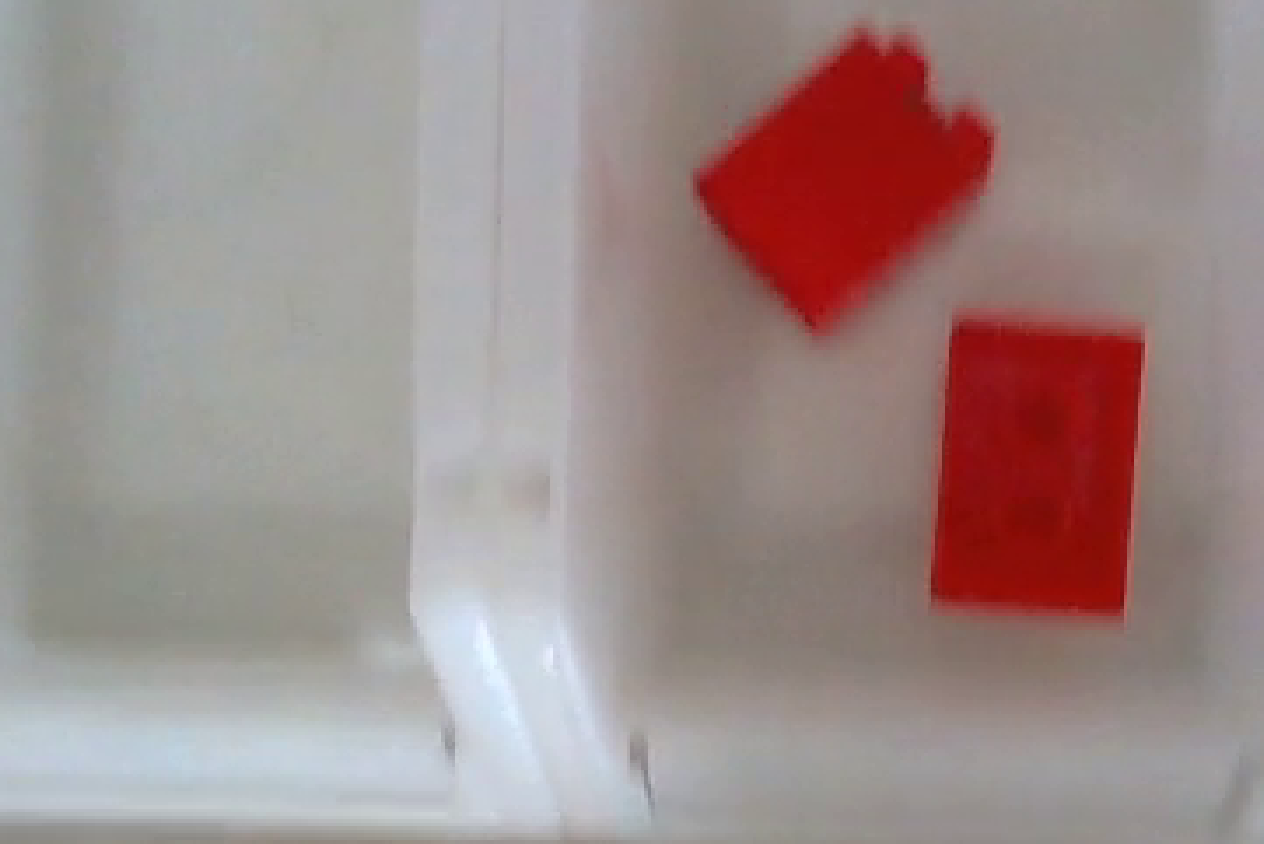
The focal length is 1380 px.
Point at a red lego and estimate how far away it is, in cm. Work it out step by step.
Position in the image: (852, 169)
Edge pixels: (750, 263), (930, 102)
Size in pixels = sqrt((930 - 750)^2 + (263 - 102)^2) = 241 px
Actual size: about 3.9 cm
Distance from the camera = focal length * actual size / size in pixels = 1380 * 3.9 / 241 = 22.3 cm
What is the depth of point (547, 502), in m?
0.175
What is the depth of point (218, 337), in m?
0.257
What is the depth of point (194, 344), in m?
0.258
